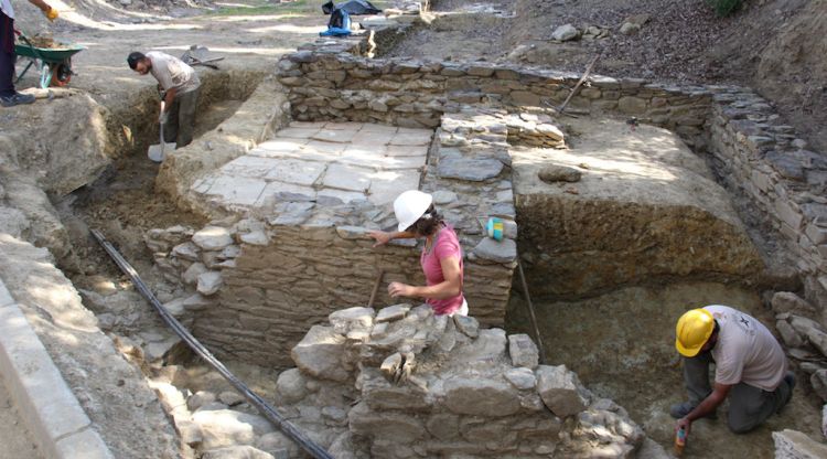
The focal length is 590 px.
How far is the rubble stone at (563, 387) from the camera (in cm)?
316.6
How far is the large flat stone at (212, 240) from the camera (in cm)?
510.2
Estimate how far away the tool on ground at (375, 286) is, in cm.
452.3
